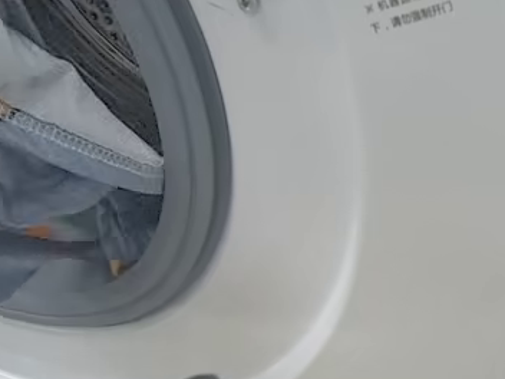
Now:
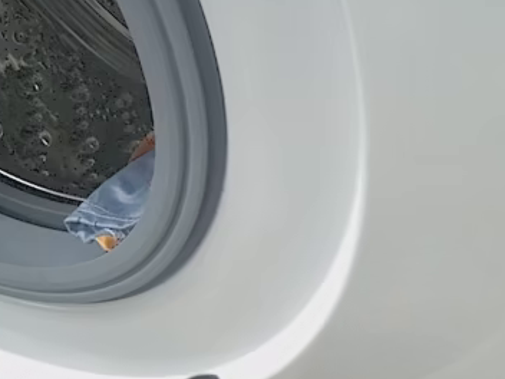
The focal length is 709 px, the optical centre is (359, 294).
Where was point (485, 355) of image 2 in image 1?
[475, 376]
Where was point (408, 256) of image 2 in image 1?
[401, 283]
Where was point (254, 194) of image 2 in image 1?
[257, 225]
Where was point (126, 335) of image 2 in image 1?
[131, 357]
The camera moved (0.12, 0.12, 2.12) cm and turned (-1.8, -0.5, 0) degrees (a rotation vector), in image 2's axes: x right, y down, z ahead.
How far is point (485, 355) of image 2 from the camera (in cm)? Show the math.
Same point in image 1: (475, 376)
Lens distortion: small
Without the rotation = (475, 376) rotated by (1.8, 0.5, 0) degrees = (481, 354)
Parallax in x = 481 − 485 = -4 px, too small to triangulate
Depth ≈ 34.0 cm
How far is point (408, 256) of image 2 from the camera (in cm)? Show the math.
Same point in image 1: (401, 283)
Lens distortion: small
Without the rotation = (401, 283) rotated by (1.8, 0.5, 0) degrees = (407, 261)
Parallax in y = 261 − 256 = 5 px, too small to triangulate
Depth ≈ 30.6 cm
